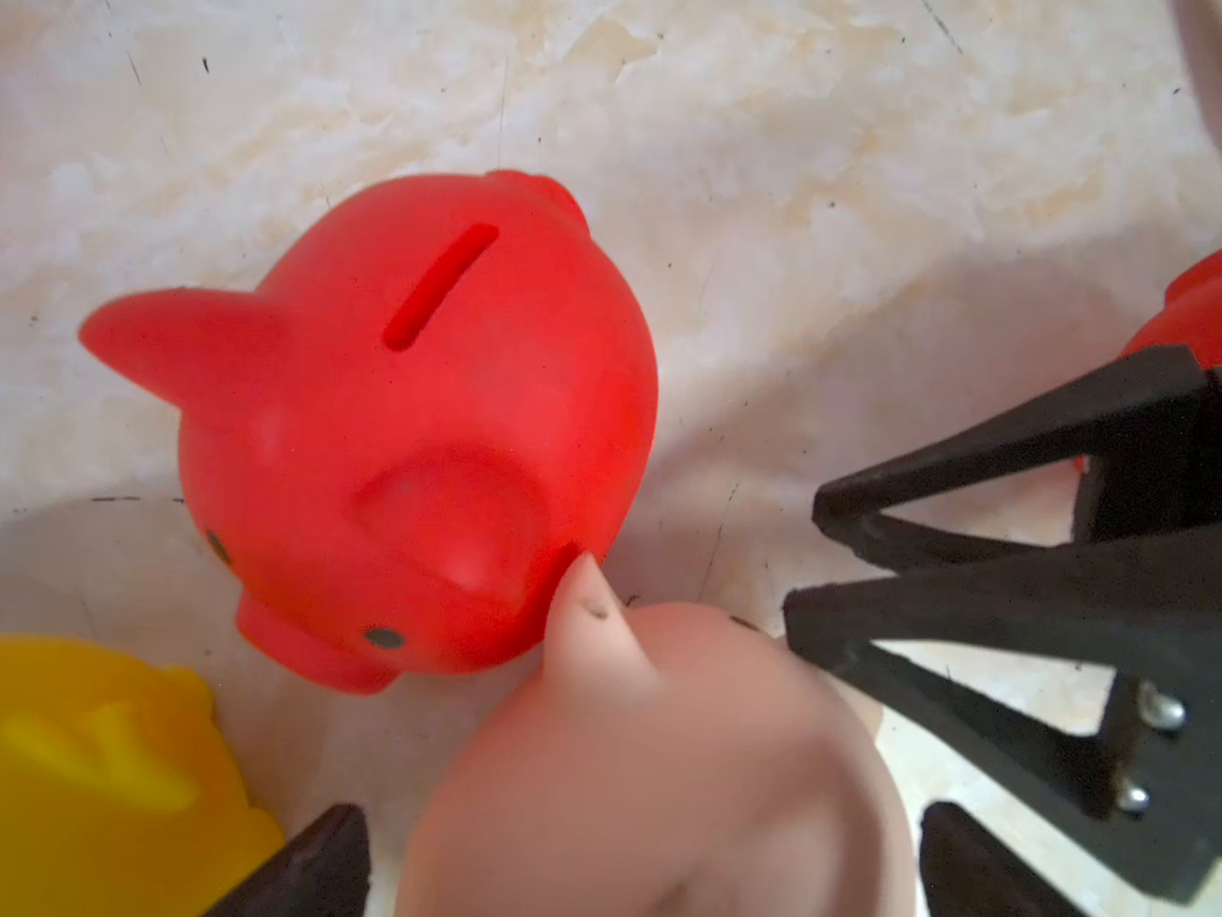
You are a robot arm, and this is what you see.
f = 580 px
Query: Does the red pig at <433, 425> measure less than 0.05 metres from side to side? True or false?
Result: False
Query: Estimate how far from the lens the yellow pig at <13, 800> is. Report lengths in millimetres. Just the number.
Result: 98
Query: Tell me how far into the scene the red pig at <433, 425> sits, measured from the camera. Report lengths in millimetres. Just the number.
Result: 103
